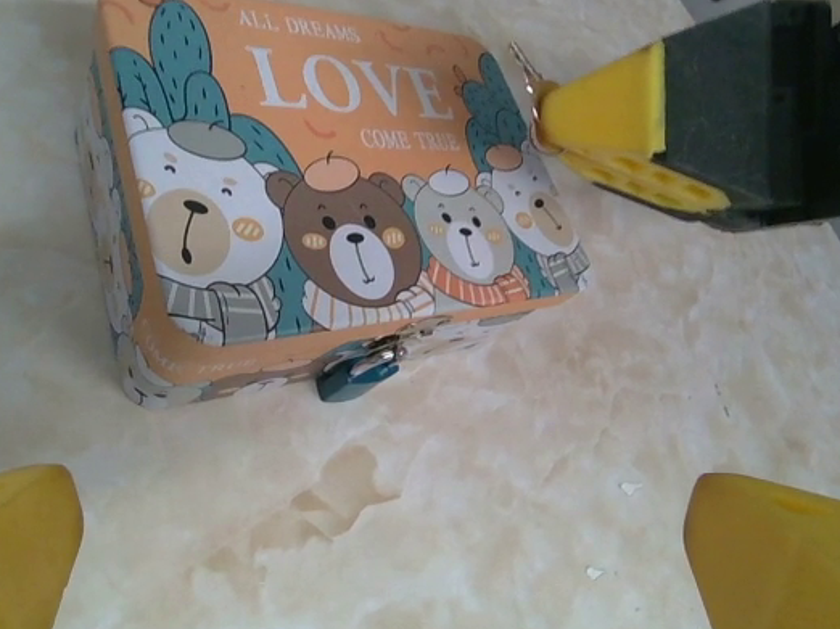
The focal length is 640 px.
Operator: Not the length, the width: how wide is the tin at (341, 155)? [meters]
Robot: 0.184 m.
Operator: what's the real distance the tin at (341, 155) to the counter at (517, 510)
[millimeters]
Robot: 174 mm.
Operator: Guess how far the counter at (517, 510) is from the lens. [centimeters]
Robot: 27.8 cm.
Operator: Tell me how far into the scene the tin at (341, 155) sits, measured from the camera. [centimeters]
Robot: 21.7 cm.
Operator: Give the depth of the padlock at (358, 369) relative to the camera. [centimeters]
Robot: 23.3 cm.
